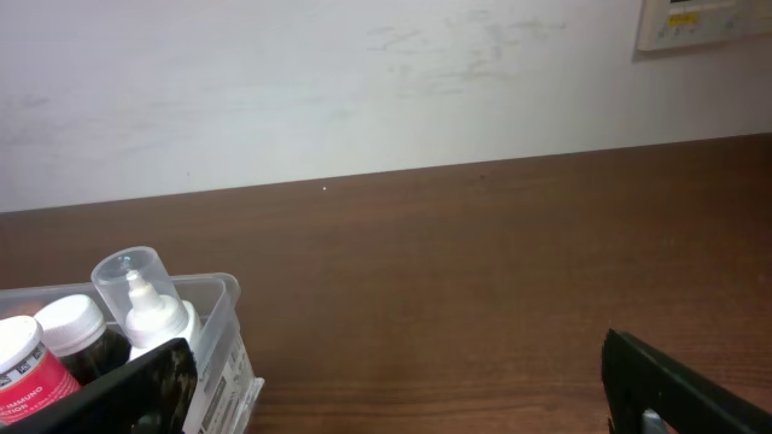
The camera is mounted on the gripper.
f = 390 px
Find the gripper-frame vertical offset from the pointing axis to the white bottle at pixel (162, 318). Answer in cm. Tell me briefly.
Shift 6.8 centimetres down.
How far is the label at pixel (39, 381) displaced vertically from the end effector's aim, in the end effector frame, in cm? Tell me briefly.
Estimate: 7.8 centimetres down.
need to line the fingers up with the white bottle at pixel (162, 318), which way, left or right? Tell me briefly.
I'd say left.
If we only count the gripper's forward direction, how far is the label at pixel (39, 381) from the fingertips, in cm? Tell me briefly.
About 6.3 centimetres along the axis.
